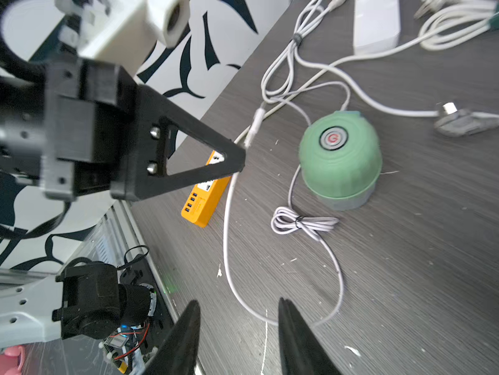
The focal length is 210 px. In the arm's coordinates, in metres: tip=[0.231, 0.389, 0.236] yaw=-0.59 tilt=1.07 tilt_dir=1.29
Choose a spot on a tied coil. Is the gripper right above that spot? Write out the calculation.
Tied coil: at (303, 224)
Where the gripper would land: (329, 316)
Error right in the image ≈ -0.011 m
Error up in the image ≈ 0.105 m
Image right, in the arm's axes = (cos(yaw), sin(yaw)) = (cos(-0.59), sin(-0.59)) = (0.831, -0.556)
Image up, in the arm's axes = (-sin(yaw), cos(yaw)) = (0.556, 0.831)
Move = error right × image right + error up × image up = -0.011 × (0.831, -0.556) + 0.105 × (0.556, 0.831) = (0.049, 0.093) m
Target = tip + move = (0.231, 0.389) + (0.049, 0.093) = (0.280, 0.482) m
Distance to move = √(0.049² + 0.093²) = 0.105 m
Lined up (within 0.02 m)? 0.105 ≥ 0.02, so no
